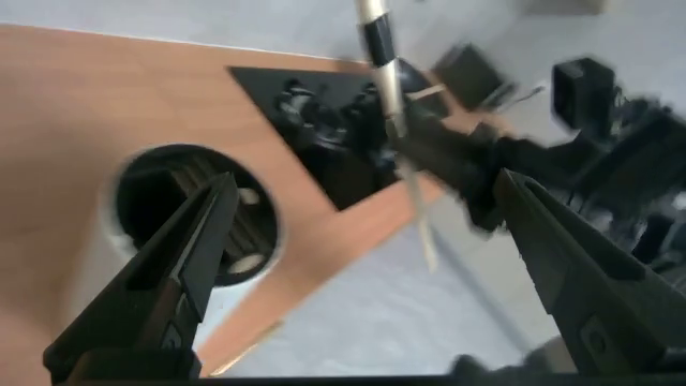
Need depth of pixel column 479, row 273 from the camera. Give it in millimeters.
2294

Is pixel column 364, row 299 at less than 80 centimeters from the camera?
No

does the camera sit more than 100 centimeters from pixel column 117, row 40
No

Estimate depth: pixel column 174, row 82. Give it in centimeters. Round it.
62

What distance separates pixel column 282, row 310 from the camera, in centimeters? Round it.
49

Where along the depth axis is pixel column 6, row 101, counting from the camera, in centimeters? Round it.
41

